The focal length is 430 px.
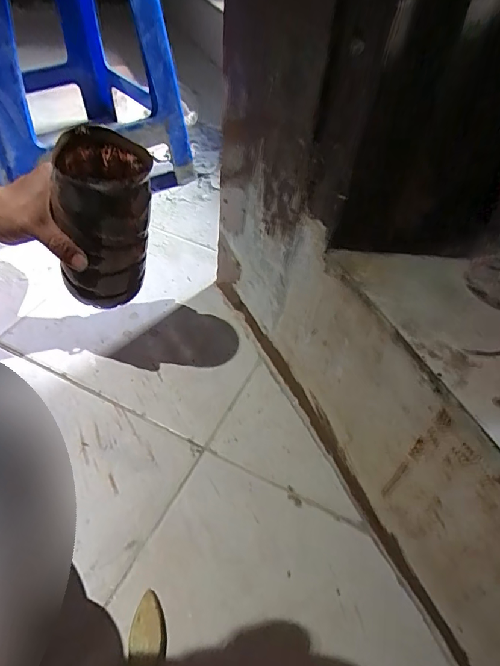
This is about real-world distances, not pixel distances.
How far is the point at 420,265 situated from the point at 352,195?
0.289 feet

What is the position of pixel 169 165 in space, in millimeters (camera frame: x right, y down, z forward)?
(-162, -337, 874)

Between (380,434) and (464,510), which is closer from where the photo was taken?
(464,510)

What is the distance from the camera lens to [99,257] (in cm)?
41.4

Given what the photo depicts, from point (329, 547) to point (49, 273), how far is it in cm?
53.3

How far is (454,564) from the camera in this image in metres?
0.325

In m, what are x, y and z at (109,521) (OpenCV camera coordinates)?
(-0.131, 0.175, 0.404)

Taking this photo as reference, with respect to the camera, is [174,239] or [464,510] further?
[174,239]

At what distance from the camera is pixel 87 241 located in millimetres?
404

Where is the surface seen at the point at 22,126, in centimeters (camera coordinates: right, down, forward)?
(-32.4, -29.4, 61.9)

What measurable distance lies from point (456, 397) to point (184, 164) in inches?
27.94

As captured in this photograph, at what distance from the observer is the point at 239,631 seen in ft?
1.156

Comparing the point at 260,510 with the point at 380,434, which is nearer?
the point at 380,434

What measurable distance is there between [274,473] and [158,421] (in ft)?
0.453

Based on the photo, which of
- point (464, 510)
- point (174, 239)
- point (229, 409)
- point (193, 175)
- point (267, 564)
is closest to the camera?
point (464, 510)

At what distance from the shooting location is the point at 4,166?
627mm

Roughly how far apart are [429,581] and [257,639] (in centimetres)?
14.9

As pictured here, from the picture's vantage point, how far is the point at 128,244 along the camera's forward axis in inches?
16.51

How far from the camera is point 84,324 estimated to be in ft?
1.864

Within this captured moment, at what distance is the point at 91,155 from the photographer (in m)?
0.419

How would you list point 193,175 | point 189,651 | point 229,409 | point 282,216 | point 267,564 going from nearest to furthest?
1. point 189,651
2. point 267,564
3. point 282,216
4. point 229,409
5. point 193,175

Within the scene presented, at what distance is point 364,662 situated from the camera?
13.61 inches

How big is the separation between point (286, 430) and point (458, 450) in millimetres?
220
